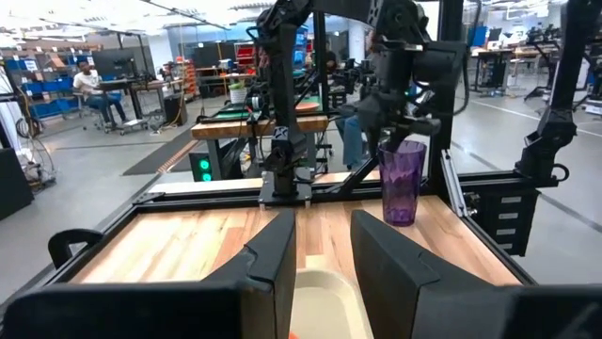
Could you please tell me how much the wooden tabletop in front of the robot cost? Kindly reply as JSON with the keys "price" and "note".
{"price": null, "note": "The price of the wooden tabletop can't be told from the photo."}
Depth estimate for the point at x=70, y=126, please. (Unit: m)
The camera is 5.32 metres from the point at x=70, y=126.
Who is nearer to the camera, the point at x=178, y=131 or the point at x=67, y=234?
It looks like the point at x=67, y=234 is nearer.
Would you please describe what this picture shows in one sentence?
A black robot arm holds a purple cup over a wooden work surface, with dark gripper fingers and a pale dish in the foreground and a busy workshop with people, desks and shelves behind.
